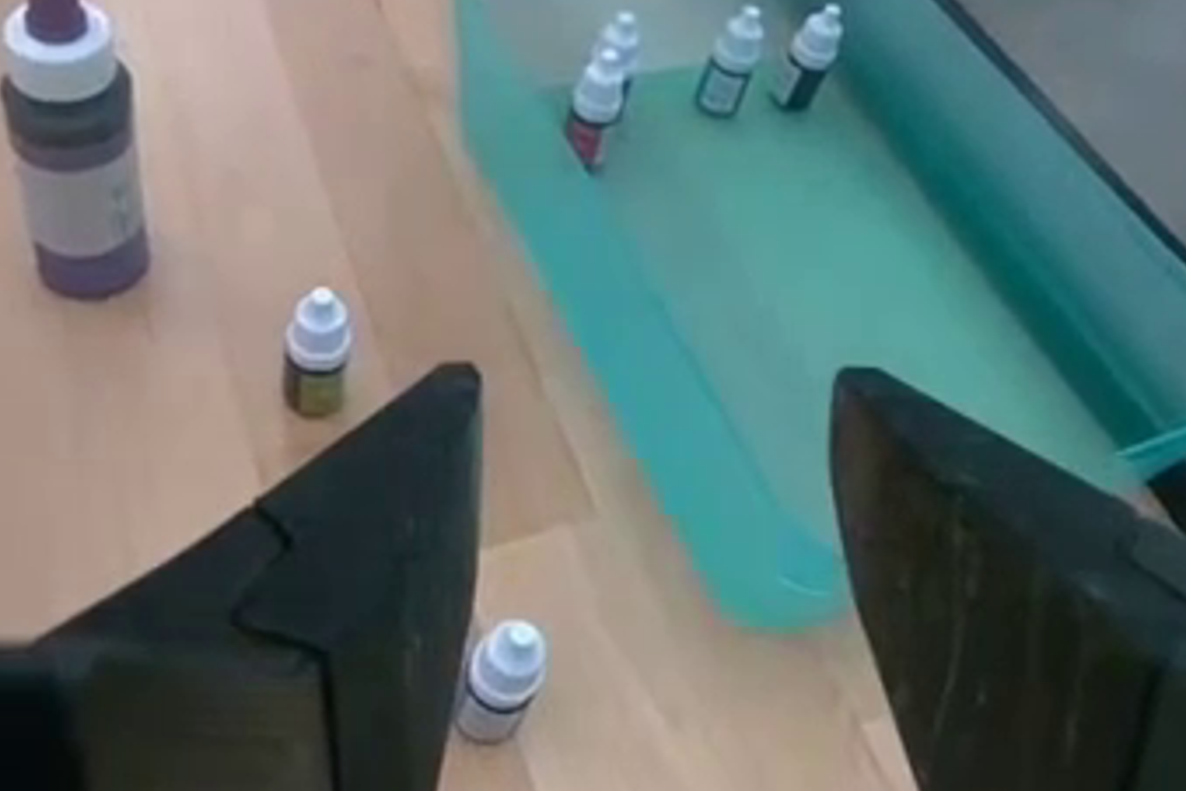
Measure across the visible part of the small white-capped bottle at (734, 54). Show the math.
True size: about 4.7 cm
Edge pixels: (711, 114), (754, 7)
Size in the image = sqrt((754 - 711)^2 + (114 - 7)^2) = 115 px
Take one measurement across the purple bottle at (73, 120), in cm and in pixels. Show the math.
True size: about 3.2 cm
Edge pixels: (12, 132), (132, 109)
Size in the image = sqrt((132 - 12)^2 + (132 - 109)^2) = 122 px
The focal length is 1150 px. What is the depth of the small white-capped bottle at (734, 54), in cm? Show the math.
Depth = focal length * true size / size in the image = 1150 * 4.7 / 115 = 47.0 cm
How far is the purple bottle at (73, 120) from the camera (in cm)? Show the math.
Depth = focal length * true size / size in the image = 1150 * 3.2 / 122 = 30.2 cm
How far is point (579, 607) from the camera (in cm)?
32.5
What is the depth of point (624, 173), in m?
0.45
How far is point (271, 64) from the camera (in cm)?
45.1
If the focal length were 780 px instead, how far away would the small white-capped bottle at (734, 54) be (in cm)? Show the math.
Depth = focal length * true size / size in the image = 780 * 4.7 / 115 = 31.9 cm
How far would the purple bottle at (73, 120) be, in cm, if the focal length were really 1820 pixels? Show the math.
Depth = focal length * true size / size in the image = 1820 * 3.2 / 122 = 47.7 cm
